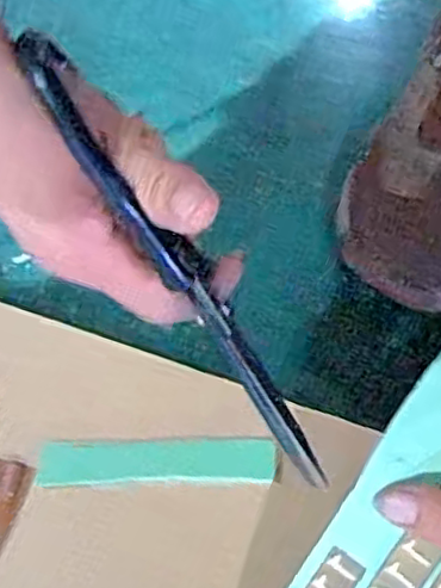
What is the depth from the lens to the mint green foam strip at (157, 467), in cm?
34.6
